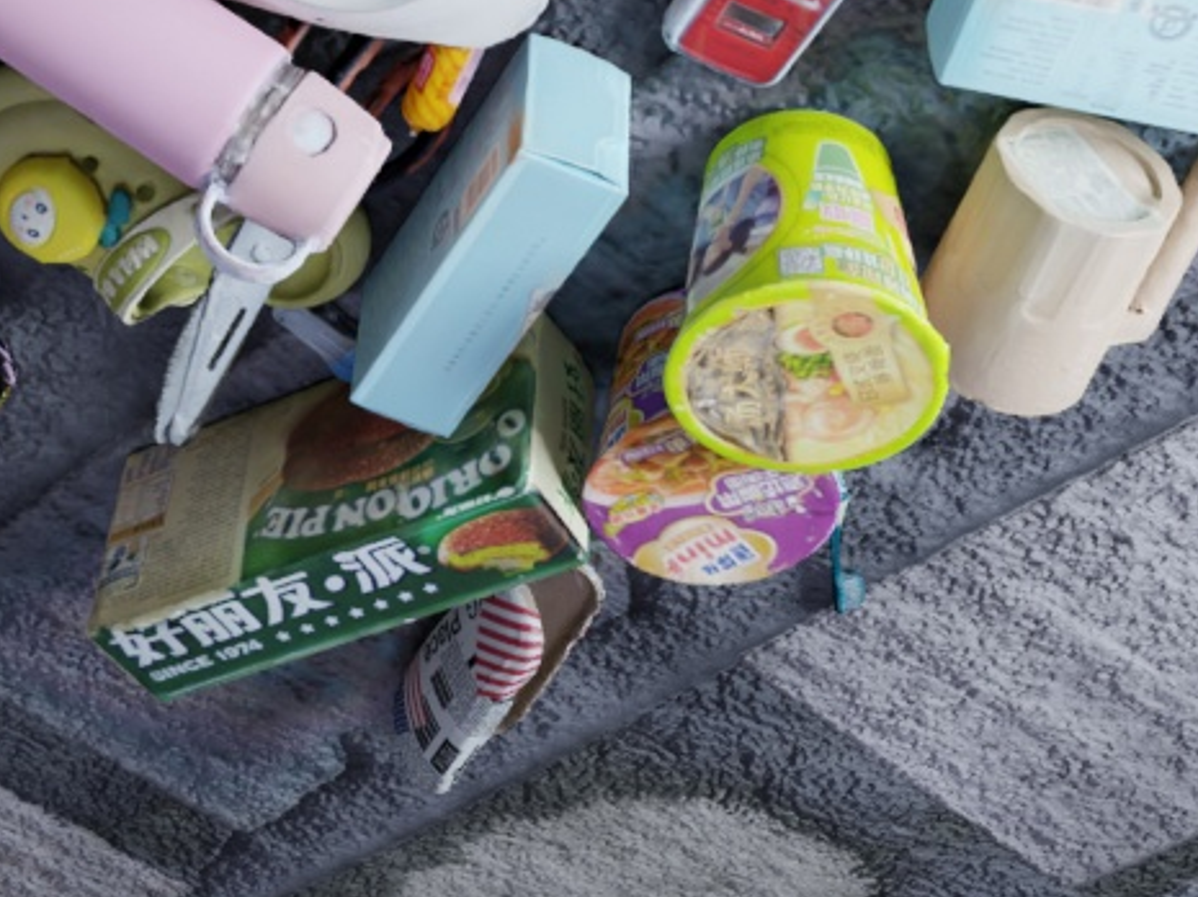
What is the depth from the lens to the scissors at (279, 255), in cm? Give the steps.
Edges: (473, 52), (154, 442)
Physical span parallel to the image plane ≈ 20.8 cm
Span in pixels = sqrt((473 - 154)^2 + (442 - 52)^2) = 504 px
Focal length ≈ 2360 px
Distance = focal length * physical span / span in pixels = 2360 * 20.8 / 504 = 97.4 cm
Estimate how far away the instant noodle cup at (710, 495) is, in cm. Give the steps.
Edges: (630, 317), (825, 546)
Physical span parallel to the image plane ≈ 13.4 cm
Span in pixels = sqrt((825 - 630)^2 + (546 - 317)^2) = 301 px
Distance = focal length * physical span / span in pixels = 2360 * 13.4 / 301 = 105.1 cm
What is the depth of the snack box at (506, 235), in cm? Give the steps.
Edges: (612, 65), (375, 414)
Physical span parallel to the image plane ≈ 17.8 cm
Span in pixels = sqrt((612 - 375)^2 + (414 - 65)^2) = 422 px
Distance = focal length * physical span / span in pixels = 2360 * 17.8 / 422 = 99.5 cm
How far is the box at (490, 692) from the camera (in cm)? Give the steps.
Edges: (598, 571), (413, 781)
Physical span parallel to the image plane ≈ 14.3 cm
Span in pixels = sqrt((598 - 413)^2 + (781 - 571)^2) = 280 px
Distance = focal length * physical span / span in pixels = 2360 * 14.3 / 280 = 120.5 cm
